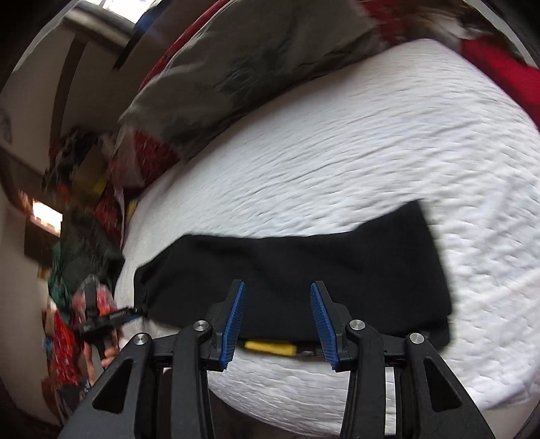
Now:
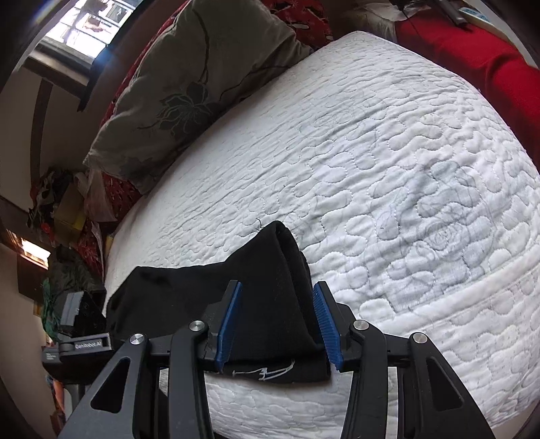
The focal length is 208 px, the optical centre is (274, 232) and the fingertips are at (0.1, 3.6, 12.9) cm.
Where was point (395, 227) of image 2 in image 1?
[494, 220]
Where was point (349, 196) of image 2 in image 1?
[461, 189]
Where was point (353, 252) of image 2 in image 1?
[467, 235]
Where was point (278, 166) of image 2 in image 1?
[388, 149]
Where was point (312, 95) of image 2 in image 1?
[408, 91]
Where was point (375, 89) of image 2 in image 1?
[466, 103]
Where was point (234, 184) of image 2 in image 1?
[334, 157]
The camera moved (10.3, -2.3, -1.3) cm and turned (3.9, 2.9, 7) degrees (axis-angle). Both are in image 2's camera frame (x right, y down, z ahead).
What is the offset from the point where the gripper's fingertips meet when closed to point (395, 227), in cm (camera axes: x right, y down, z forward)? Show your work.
Same point in image 1: (494, 220)
Lens distortion: too large to triangulate
Estimated depth: about 12.7 cm
Right of the camera: about 8.3 cm
Down from the camera: about -0.3 cm
Offset = (right, down, depth) - fingertips = (8.3, -0.3, 12.7) - (0.1, 3.6, 12.9) = (8.2, -3.9, -0.2) cm
Between the fingers? no
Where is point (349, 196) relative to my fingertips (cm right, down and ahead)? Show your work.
Same point in image 1: (461, 189)
Lens distortion: too large to triangulate
Estimated depth: about 15.6 cm
Right of the camera: about 5.9 cm
Down from the camera: about -2.8 cm
Offset = (right, down, depth) - fingertips = (5.9, -2.8, 15.6) - (0.1, 3.6, 12.9) = (5.8, -6.4, 2.7) cm
Between the fingers? no
